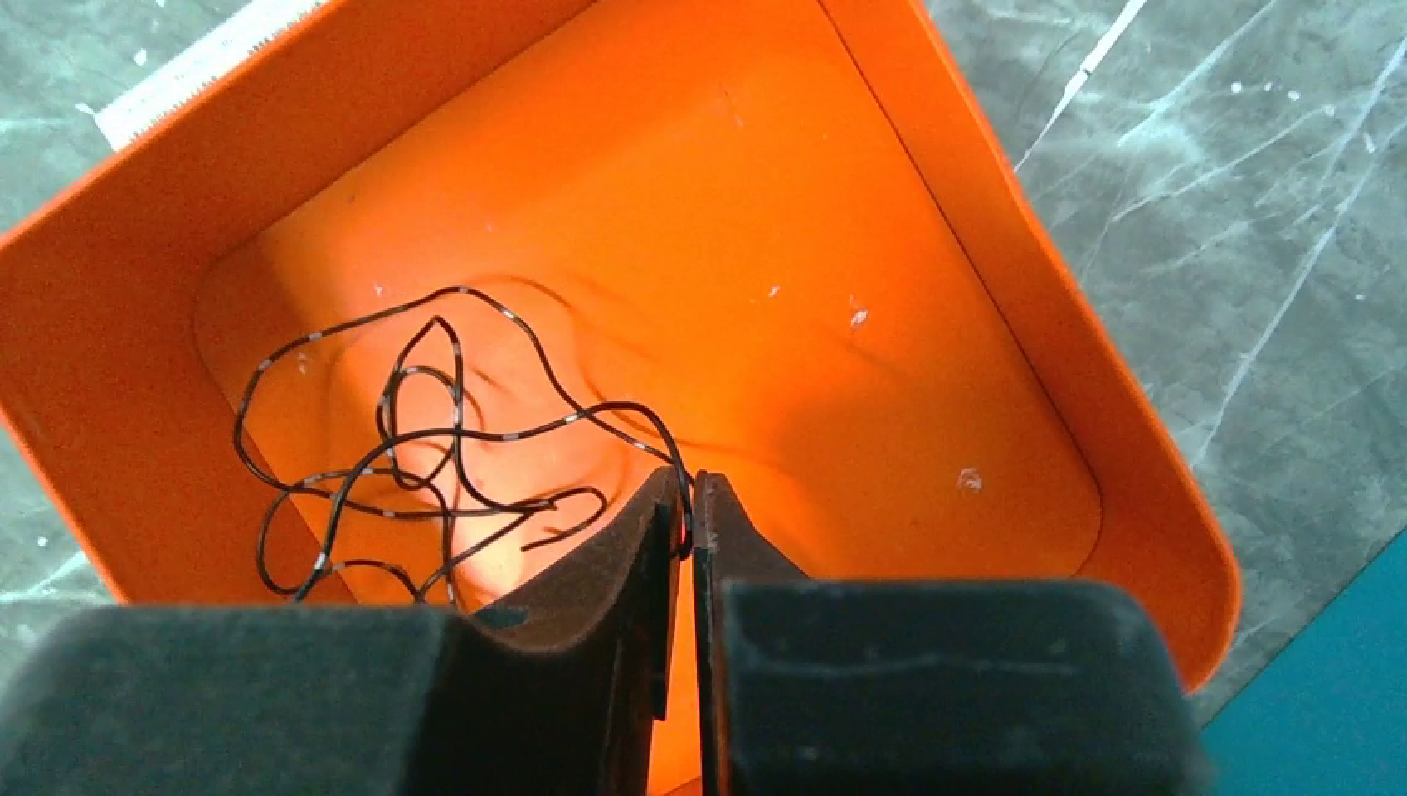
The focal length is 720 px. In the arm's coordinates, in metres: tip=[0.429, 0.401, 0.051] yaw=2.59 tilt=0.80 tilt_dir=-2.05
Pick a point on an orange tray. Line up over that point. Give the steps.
Orange tray: pixel (705, 173)
Spot straight below the gripper: (704, 457)
Gap right in the image ≈ 0.000 m
Gap up in the image ≈ 0.070 m
Image right, in the arm's axes = (cos(yaw), sin(yaw)) = (cos(2.59), sin(2.59)) = (-0.852, 0.524)
Image up, in the arm's axes = (-sin(yaw), cos(yaw)) = (-0.524, -0.852)
Move = gap right × image right + gap up × image up = 0.000 × (-0.852, 0.524) + 0.070 × (-0.524, -0.852) = (-0.037, -0.060) m
Goal = tip + move = (0.429, 0.401) + (-0.037, -0.060) = (0.392, 0.341) m
Distance to move = √((-0.037)² + (-0.060)²) = 0.070 m
Lined up before the move (within 0.02 m)? 0.070 ≥ 0.02, so no
